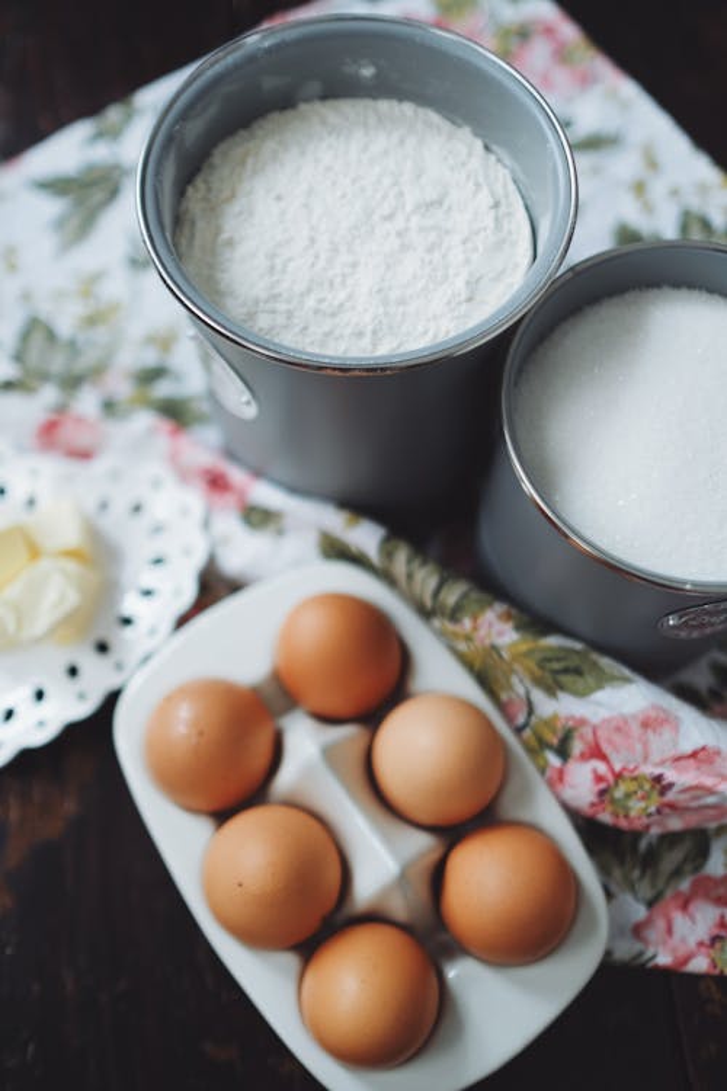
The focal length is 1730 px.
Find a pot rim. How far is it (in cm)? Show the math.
Position in the image: (311, 358)
Endpoints: (141, 223), (573, 205)
Size in the image = √((573 - 141)² + (223 - 205)²) = 432 px
Physical size ≈ 13.2 cm
Depth = focal length × physical size / size in the image = 1730 × 13.2 / 432 = 52.9 cm
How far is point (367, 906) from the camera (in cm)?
58.1
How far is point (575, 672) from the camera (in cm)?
61.1
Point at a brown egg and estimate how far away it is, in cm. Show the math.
Position in the image: (370, 995)
Endpoints: (367, 924), (372, 1066)
Size in the image = √((372 - 367)² + (1066 - 924)²) = 142 px
Physical size ≈ 4.6 cm
Depth = focal length × physical size / size in the image = 1730 × 4.6 / 142 = 56.0 cm
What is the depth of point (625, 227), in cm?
67.6
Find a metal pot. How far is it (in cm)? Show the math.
Position in the image: (356, 396)
Endpoints: (352, 16), (361, 505)
Size in the image = √((361 - 352)² + (505 - 16)²) = 489 px
Physical size ≈ 16.2 cm
Depth = focal length × physical size / size in the image = 1730 × 16.2 / 489 = 57.3 cm
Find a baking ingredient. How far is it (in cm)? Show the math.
Position in the image: (354, 227)
Endpoints: (179, 221), (531, 233)
Size in the image = √((531 - 179)² + (233 - 221)²) = 352 px
Physical size ≈ 11.6 cm
Depth = focal length × physical size / size in the image = 1730 × 11.6 / 352 = 57.0 cm
